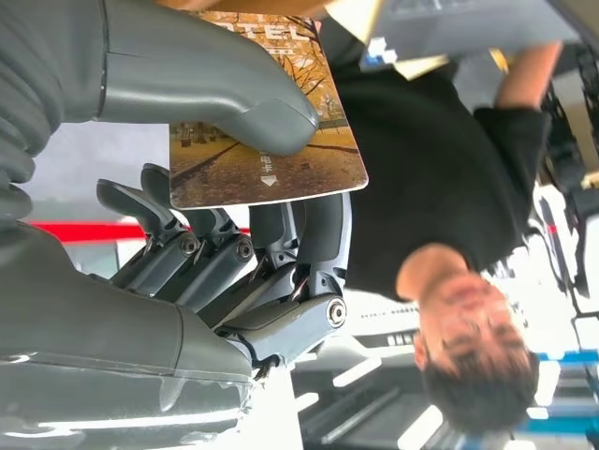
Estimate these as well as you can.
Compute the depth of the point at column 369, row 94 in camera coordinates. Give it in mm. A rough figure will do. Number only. 736
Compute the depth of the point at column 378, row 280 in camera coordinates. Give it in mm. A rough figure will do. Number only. 709
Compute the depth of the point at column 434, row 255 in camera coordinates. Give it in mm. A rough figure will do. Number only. 660
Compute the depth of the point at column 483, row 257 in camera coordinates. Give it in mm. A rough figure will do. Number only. 698
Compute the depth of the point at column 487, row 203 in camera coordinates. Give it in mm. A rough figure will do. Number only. 701
